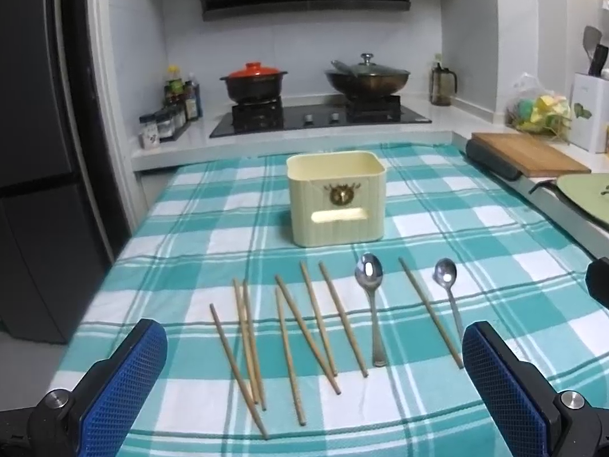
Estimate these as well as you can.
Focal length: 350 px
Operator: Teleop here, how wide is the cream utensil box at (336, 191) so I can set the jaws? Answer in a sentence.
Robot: I'd say 6.1 inches.
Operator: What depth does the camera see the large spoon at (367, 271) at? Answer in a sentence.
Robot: I'd say 19.9 inches.
